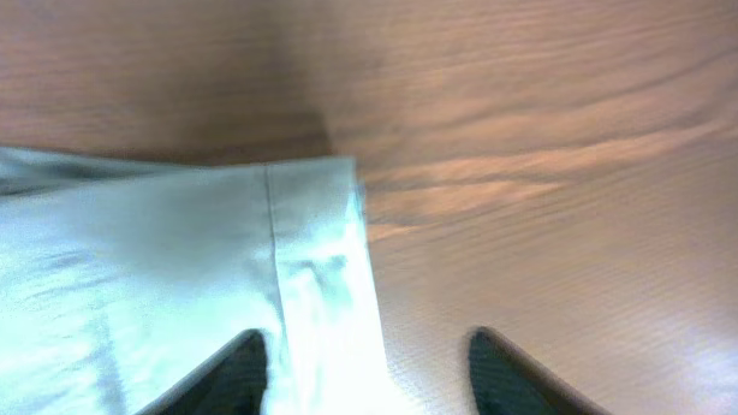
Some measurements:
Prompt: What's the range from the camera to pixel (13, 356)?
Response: 0.166 m

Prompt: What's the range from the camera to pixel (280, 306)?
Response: 0.197 m

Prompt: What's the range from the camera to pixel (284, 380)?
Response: 0.199 m

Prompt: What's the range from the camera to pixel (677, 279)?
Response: 0.270 m

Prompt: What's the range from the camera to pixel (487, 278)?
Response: 0.233 m

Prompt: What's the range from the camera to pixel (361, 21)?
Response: 0.219 m

